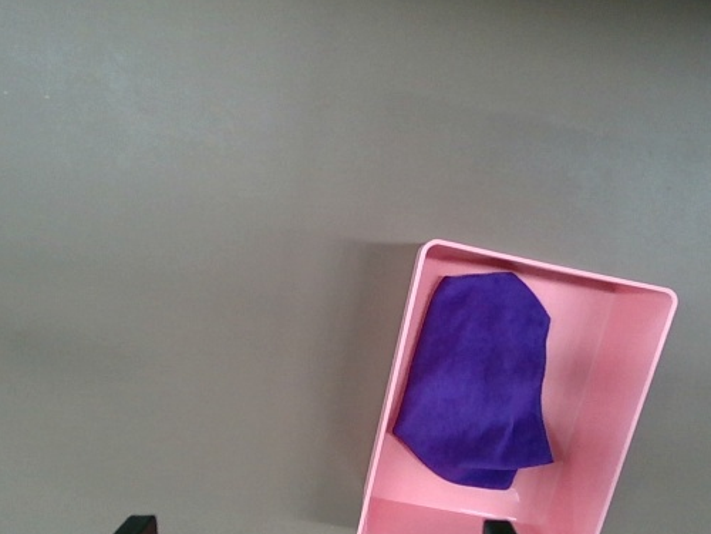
Would you need to add to the cloth at column 469, row 420's x-coordinate to reach the centre's x?
A: no B: yes
A
I want a half-size crop that excludes the part of the pink bin at column 609, row 321. Which half do I discard, right or left?
A: left B: right
B
